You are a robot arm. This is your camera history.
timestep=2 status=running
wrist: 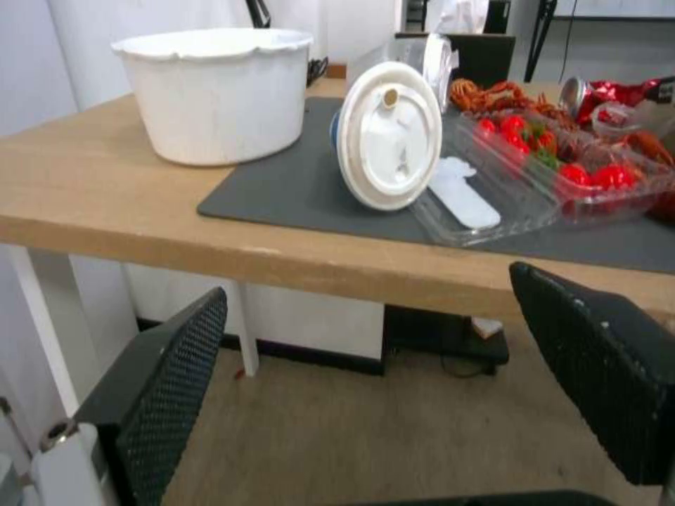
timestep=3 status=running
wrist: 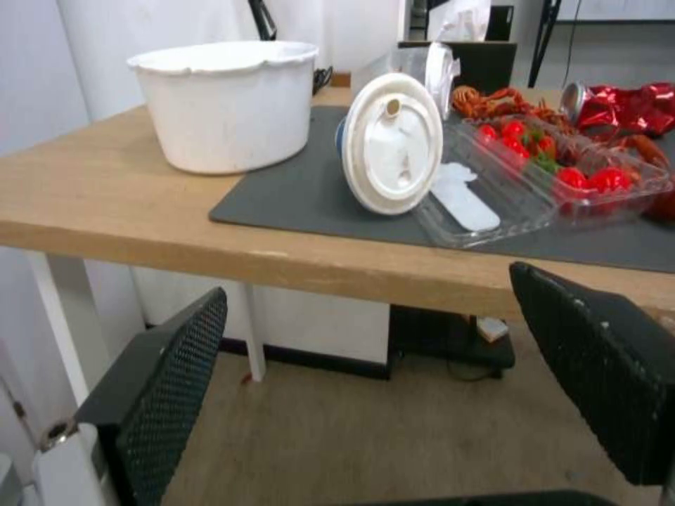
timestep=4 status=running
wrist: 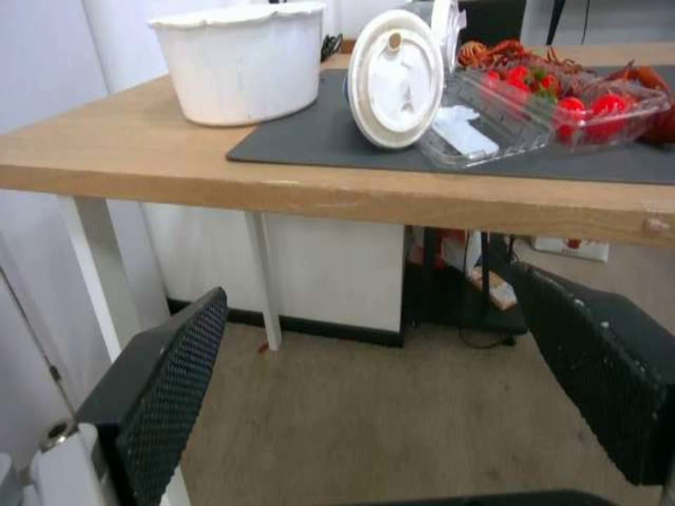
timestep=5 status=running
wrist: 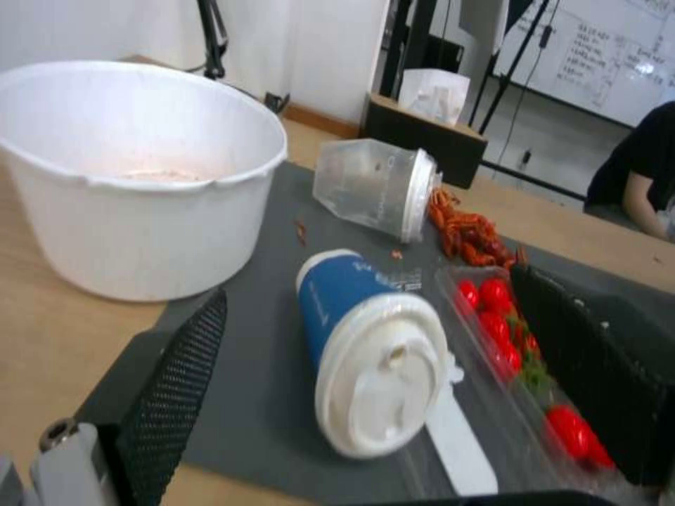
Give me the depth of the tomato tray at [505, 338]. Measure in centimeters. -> 32.8 cm
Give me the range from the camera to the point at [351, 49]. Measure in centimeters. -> 72.0 cm
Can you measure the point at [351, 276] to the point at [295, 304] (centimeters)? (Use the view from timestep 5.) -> 8.7 cm
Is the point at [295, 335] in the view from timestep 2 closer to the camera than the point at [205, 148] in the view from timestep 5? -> Nope
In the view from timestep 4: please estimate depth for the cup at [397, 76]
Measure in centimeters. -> 29.8 cm
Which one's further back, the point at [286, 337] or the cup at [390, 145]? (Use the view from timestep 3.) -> The point at [286, 337]
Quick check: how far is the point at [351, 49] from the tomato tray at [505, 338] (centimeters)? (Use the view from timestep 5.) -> 56.5 cm
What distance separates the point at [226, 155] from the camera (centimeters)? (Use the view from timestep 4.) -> 34.7 cm
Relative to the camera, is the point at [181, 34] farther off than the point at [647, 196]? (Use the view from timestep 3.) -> Yep
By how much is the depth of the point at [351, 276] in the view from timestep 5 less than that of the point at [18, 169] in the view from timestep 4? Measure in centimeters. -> 10.8 cm
